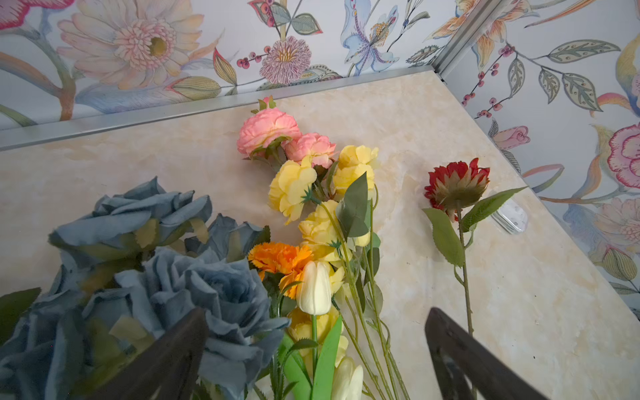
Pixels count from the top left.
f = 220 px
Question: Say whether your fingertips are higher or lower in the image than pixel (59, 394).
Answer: higher

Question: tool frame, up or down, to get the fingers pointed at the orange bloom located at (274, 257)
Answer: down

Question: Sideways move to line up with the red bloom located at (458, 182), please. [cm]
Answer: right 20.5 cm

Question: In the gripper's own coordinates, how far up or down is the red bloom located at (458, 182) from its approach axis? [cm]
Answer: down 4.3 cm

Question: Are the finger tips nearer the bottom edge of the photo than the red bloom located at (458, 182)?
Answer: yes

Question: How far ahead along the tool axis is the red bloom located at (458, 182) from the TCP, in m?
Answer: 0.235 m

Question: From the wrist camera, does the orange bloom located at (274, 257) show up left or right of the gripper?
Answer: left

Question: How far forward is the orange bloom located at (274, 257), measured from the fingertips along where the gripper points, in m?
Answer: 0.087 m

